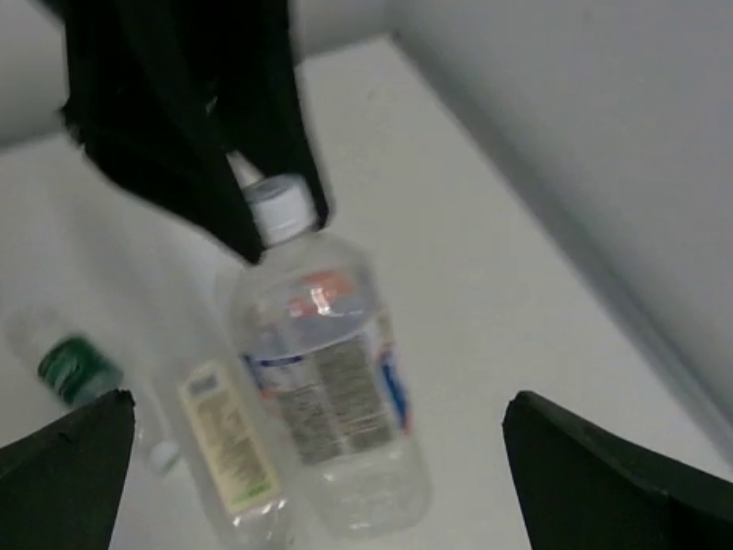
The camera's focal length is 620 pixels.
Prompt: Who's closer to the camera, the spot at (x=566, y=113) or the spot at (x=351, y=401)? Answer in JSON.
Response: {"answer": "spot at (x=351, y=401)"}

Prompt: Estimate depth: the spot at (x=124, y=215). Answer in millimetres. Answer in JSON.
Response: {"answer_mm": 758}

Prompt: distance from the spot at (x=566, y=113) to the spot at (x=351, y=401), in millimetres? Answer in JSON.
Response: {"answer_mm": 645}

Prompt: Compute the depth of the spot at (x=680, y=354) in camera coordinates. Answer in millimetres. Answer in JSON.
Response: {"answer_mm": 764}

